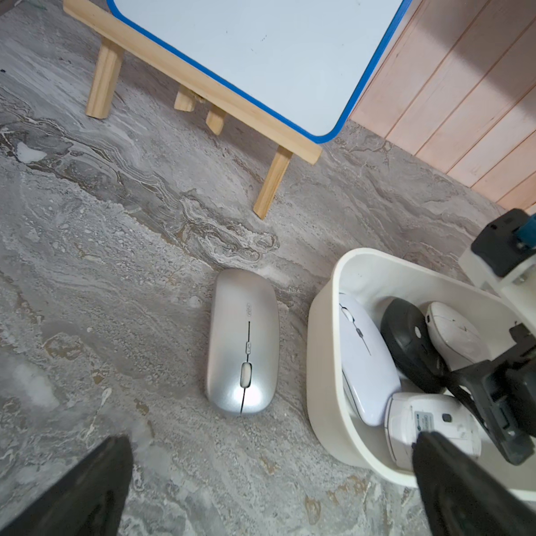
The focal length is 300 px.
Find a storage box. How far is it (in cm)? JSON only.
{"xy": [374, 276], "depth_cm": 28.1}
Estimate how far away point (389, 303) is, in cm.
29.3
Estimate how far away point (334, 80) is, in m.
0.237
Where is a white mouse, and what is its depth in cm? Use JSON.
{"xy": [371, 378], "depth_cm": 25.0}
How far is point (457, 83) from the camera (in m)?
0.444
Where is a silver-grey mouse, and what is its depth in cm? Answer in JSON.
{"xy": [246, 322], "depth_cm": 22.9}
